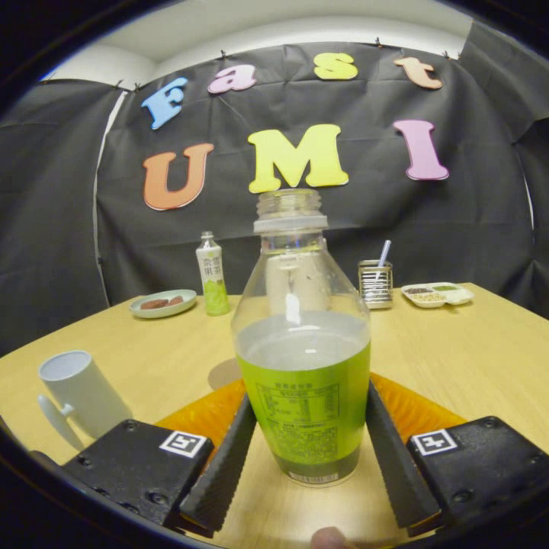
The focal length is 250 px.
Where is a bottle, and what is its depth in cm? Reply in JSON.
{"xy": [300, 325], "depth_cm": 9.8}
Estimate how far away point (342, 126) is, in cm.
69.7
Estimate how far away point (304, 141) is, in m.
0.721
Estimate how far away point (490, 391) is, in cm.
18.6
